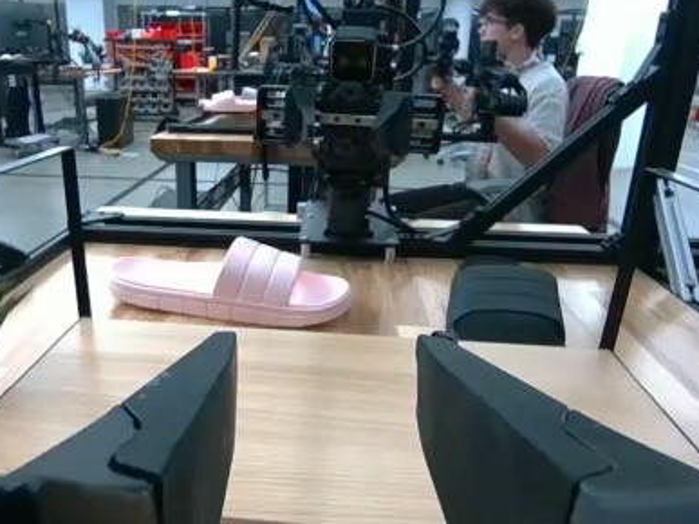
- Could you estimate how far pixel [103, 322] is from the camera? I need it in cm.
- Close to 44.5 cm.
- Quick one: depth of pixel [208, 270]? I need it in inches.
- Close to 25.5 in.
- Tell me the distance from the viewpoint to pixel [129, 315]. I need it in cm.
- Roughly 56.1 cm.
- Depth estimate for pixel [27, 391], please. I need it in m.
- Roughly 0.347 m from the viewpoint.
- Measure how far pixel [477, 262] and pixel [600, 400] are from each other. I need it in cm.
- My estimate is 29.5 cm.
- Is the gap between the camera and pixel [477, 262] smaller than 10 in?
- No
